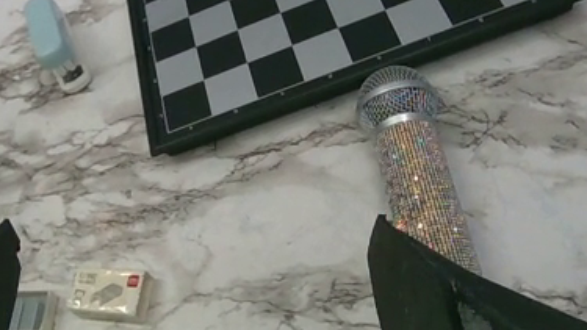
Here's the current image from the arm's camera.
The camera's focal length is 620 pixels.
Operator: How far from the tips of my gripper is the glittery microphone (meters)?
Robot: 0.261
